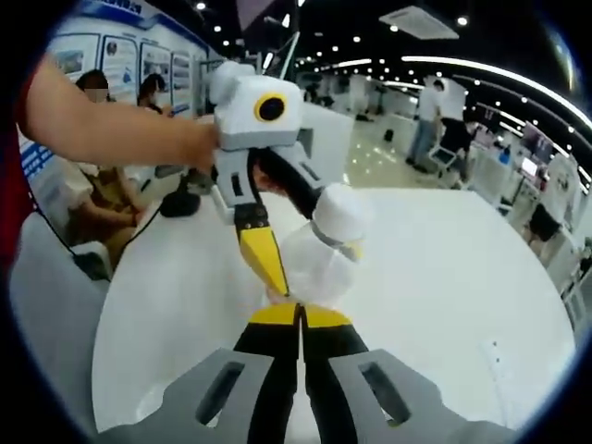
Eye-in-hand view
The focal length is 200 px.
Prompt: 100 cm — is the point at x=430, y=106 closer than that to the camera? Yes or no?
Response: No

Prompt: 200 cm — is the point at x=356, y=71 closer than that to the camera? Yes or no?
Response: No

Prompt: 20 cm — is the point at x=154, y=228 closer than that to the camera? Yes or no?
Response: No

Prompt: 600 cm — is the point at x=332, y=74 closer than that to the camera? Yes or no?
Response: Yes

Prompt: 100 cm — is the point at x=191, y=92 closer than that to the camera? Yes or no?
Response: No

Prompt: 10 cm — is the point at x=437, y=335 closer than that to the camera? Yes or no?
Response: No

